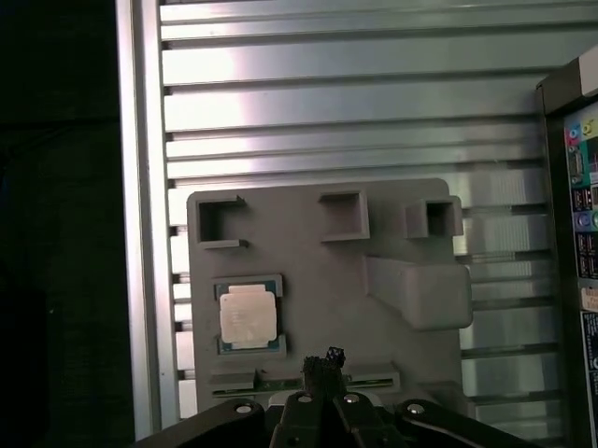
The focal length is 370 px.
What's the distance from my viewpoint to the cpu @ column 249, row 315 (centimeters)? 28.7
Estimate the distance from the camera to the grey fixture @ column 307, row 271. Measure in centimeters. 30.4
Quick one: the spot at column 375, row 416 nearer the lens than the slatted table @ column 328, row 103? yes
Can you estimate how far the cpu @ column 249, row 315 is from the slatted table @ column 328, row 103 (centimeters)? 18.8
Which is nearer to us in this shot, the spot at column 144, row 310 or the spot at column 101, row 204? spot at column 144, row 310
